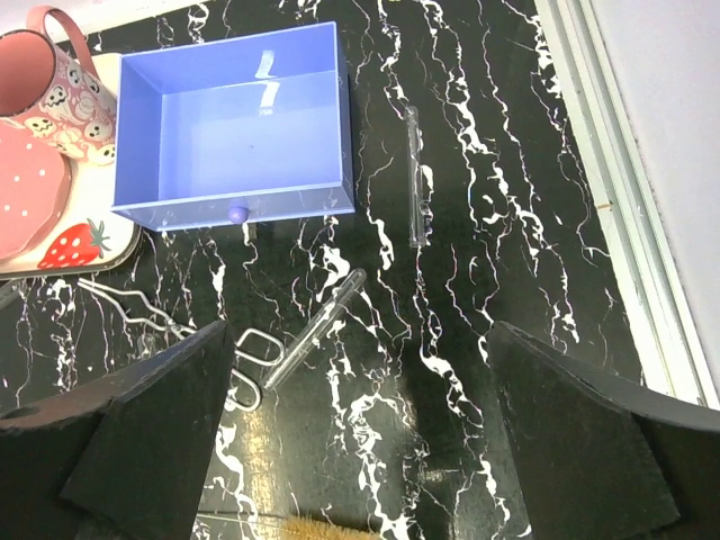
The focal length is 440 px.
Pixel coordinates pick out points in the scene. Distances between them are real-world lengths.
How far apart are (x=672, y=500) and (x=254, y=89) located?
51.8 centimetres

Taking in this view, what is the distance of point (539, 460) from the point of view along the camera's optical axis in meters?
0.106

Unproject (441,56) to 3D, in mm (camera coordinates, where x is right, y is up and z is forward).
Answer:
(83, 234, 470)

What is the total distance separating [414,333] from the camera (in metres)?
0.422

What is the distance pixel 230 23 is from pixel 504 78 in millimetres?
325

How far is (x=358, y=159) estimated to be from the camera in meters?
0.462

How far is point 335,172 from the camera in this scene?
0.457 meters

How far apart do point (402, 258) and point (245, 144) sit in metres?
0.213

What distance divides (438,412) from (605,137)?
31.2 cm

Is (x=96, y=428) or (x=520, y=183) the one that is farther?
(x=520, y=183)

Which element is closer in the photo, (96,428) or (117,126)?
(96,428)

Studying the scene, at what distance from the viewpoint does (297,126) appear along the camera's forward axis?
1.555ft

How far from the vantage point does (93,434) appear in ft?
0.240

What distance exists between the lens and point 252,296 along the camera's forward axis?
1.485ft

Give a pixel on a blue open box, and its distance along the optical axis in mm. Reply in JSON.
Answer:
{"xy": [236, 124], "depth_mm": 486}

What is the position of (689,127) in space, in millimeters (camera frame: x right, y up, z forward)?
(275, 124, 368)

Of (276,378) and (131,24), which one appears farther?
(131,24)

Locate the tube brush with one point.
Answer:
(326,529)

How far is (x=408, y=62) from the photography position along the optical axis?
474 mm
